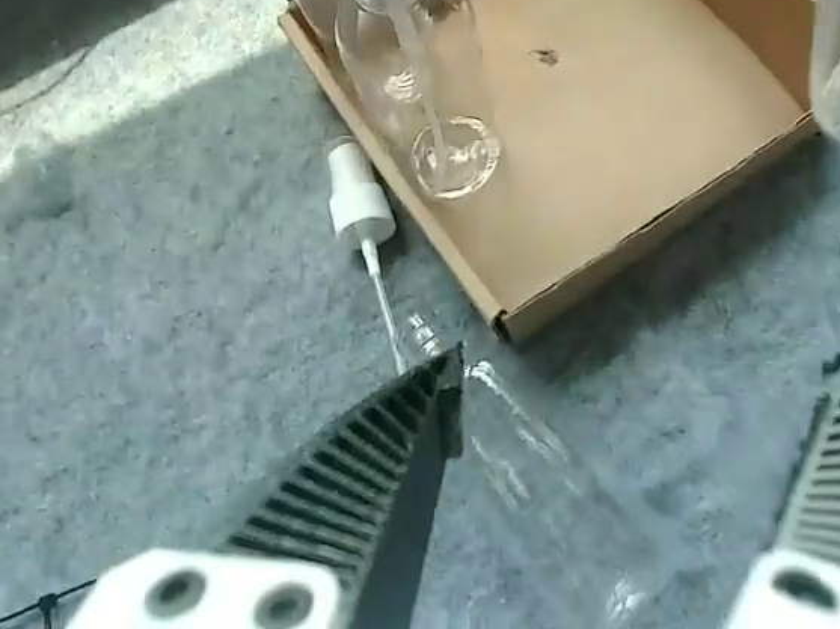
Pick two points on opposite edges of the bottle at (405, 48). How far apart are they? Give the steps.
Actual span ≈ 4.1 cm
Edges: (342, 62), (475, 34)
Apparent span = √((475 − 342)² + (62 − 34)²) = 136 px
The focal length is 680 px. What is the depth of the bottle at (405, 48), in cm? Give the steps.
Depth = focal length × actual span / apparent span = 680 × 4.1 / 136 = 20.5 cm
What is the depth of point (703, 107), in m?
0.263
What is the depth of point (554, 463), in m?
0.231
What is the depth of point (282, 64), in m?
0.303
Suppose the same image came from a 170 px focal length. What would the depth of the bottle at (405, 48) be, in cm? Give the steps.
Depth = focal length × actual span / apparent span = 170 × 4.1 / 136 = 5.1 cm
